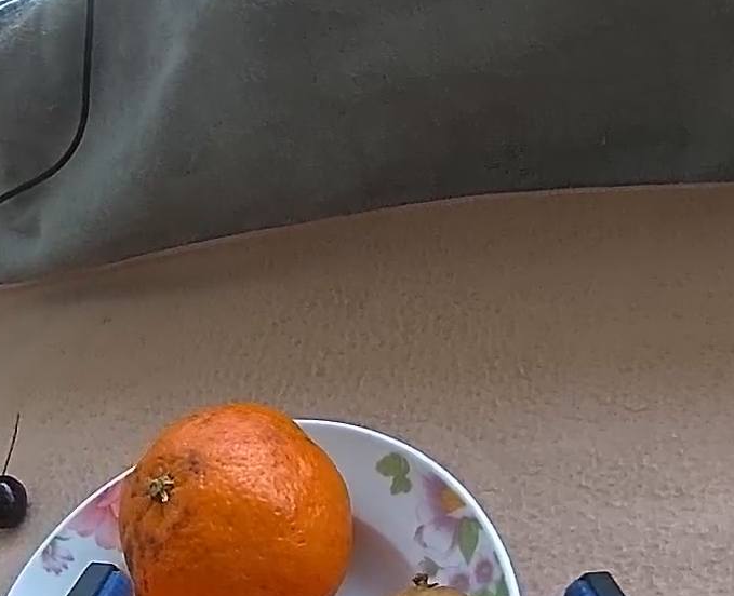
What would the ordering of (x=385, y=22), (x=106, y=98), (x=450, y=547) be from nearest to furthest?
1. (x=450, y=547)
2. (x=385, y=22)
3. (x=106, y=98)

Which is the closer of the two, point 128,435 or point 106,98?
point 128,435

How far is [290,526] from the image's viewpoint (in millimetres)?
167

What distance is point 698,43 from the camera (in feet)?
0.831

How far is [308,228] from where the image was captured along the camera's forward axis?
0.356m

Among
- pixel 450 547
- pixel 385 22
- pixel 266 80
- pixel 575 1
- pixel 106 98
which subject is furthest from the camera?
pixel 106 98

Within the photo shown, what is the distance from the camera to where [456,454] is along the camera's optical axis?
0.235m

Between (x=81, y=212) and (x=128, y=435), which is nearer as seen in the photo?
(x=128, y=435)

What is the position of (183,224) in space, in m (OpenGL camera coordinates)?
(-0.102, 0.043, -0.363)

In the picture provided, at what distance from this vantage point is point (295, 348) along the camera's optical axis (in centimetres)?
30.7

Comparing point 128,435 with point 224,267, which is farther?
point 224,267

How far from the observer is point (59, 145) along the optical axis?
0.357m

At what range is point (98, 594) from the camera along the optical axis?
0.316ft

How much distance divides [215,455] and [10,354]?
288mm

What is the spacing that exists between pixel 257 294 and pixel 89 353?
0.352 ft

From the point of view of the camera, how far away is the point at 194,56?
29.7 centimetres

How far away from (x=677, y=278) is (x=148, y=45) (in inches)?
10.59

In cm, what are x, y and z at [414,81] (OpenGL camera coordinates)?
(2.2, 9.9, -29.2)

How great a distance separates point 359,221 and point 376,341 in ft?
0.264

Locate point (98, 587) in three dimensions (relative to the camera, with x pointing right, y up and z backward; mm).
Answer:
(-45, -47, -98)

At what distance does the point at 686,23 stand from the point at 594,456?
18.8 centimetres

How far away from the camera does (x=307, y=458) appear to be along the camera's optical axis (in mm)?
183
